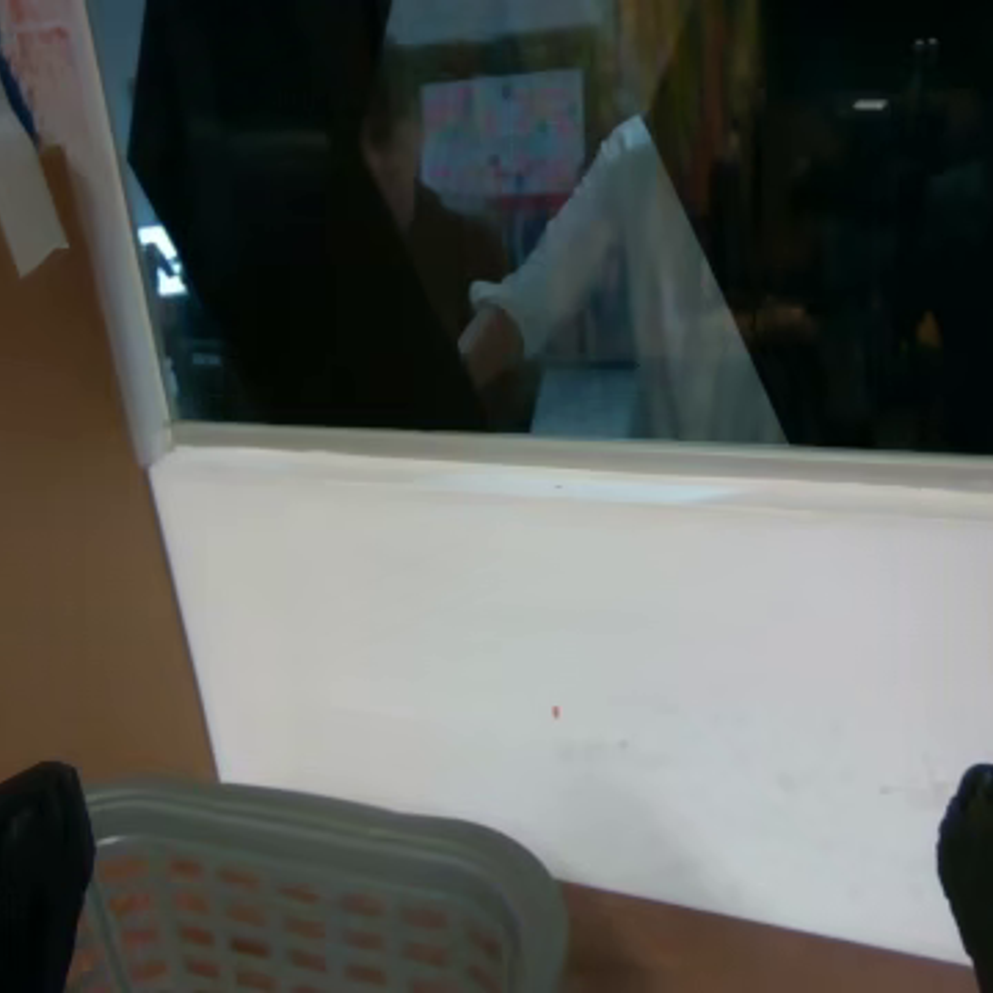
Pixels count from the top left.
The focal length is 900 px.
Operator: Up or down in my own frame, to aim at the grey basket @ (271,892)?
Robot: down
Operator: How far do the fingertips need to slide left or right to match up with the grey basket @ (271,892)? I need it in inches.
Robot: 4.8 to the left
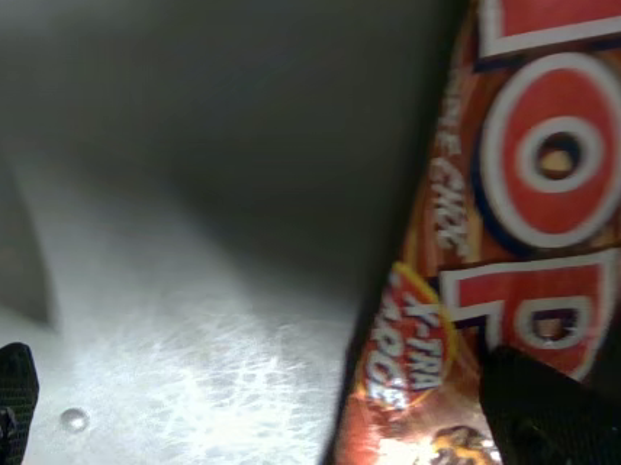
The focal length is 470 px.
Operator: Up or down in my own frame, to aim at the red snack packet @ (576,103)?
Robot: up
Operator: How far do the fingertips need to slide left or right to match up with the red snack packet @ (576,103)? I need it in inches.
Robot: 2.1 to the right
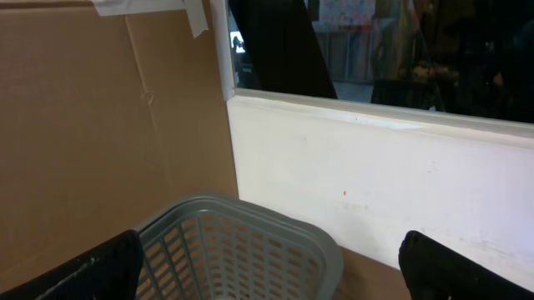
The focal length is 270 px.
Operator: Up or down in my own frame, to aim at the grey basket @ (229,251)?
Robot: down
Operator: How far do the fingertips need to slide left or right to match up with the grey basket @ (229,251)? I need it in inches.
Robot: 2.9 to the left
